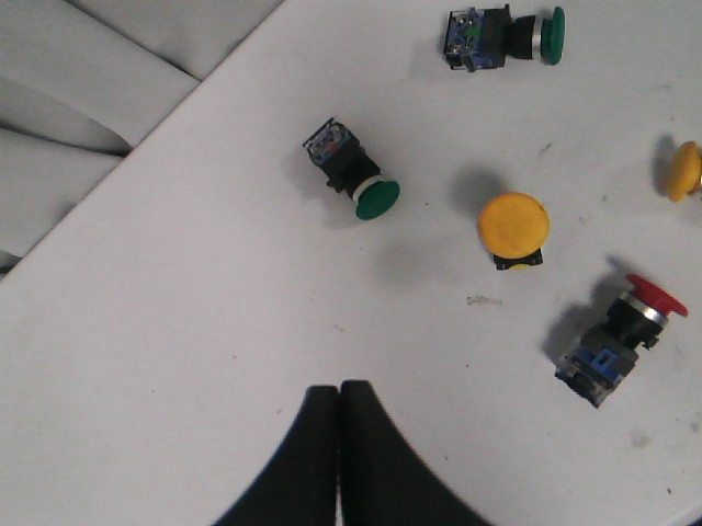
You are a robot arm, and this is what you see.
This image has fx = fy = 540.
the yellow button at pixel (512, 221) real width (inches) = 1.5
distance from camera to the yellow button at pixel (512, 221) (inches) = 12.0
